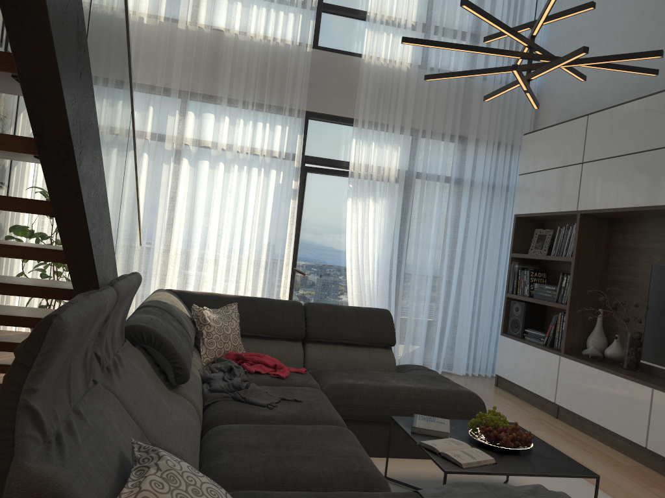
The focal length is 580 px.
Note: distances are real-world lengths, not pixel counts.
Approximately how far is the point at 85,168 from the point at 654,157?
11.9ft

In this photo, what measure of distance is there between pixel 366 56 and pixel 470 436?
4030 millimetres

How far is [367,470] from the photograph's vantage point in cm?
200

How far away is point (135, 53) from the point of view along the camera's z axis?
5.28 m

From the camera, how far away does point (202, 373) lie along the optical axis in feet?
9.83

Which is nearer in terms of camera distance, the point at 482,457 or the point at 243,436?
the point at 243,436

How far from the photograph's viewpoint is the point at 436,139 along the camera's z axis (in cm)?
578

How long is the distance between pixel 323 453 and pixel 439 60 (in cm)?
464

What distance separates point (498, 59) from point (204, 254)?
141 inches

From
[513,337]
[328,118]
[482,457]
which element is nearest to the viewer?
[482,457]

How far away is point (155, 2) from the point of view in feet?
16.9

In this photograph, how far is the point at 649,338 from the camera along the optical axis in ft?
13.2

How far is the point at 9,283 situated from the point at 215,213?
10.3 ft

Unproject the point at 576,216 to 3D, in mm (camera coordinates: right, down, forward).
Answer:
(2095, -276, 4947)

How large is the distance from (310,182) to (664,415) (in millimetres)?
3775

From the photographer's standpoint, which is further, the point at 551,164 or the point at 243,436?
the point at 551,164

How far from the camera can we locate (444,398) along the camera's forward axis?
131 inches

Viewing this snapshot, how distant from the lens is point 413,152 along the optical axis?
5.71 metres

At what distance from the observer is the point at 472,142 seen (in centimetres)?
587

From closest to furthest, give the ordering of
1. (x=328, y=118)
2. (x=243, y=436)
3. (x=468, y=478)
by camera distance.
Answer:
1. (x=243, y=436)
2. (x=468, y=478)
3. (x=328, y=118)

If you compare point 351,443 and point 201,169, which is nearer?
point 351,443

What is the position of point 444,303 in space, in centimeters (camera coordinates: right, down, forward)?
(116, 56, 597)

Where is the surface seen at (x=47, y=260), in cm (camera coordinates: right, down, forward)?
(-108, 5, 218)
